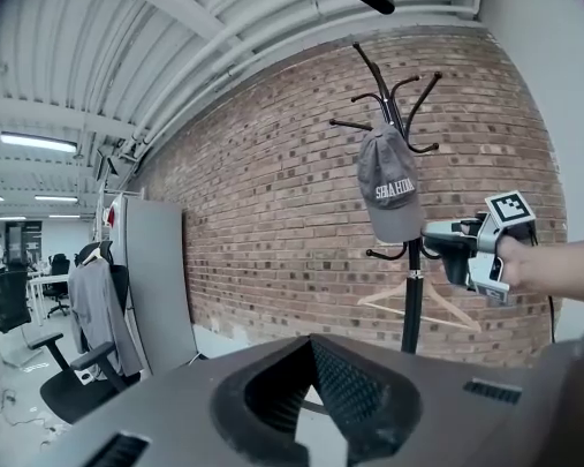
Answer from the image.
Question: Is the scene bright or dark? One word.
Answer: Bright

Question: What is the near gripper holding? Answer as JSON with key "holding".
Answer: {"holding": null}

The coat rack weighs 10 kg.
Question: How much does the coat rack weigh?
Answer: The coat rack weighs 10 kg.

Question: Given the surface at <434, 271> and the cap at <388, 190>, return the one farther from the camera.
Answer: The surface at <434, 271>.

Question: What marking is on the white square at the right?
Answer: A black-and-white square fiducial marker

